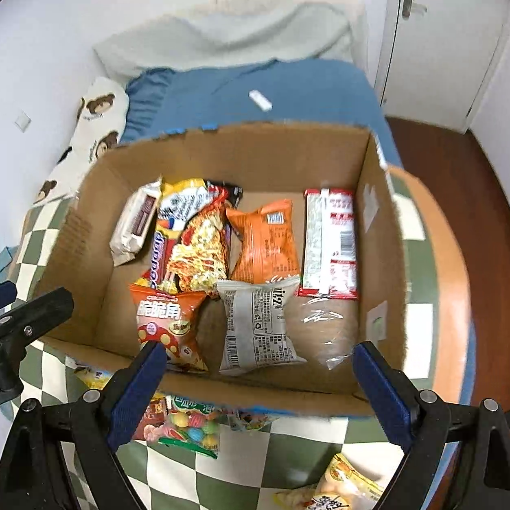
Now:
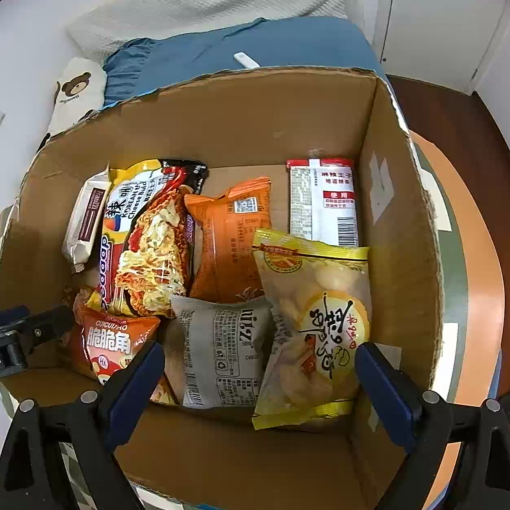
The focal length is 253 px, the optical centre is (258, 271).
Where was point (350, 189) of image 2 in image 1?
[350, 212]
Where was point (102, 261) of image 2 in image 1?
[155, 251]
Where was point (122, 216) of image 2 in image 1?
[176, 219]
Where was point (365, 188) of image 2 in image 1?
[360, 210]
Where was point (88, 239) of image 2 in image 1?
[140, 234]
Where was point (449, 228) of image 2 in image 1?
[421, 239]
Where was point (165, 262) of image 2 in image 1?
[212, 255]
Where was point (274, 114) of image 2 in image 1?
[298, 154]
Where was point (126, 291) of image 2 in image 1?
[177, 275]
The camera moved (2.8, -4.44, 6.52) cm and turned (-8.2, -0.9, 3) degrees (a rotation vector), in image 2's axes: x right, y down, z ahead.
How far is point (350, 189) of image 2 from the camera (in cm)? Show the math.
Match in image 1: (350, 212)
Lens distortion: too large to triangulate
Estimated depth: about 19.4 cm
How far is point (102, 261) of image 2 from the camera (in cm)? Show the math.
Match in image 1: (155, 251)
Lens distortion: too large to triangulate
Estimated depth: about 19.5 cm
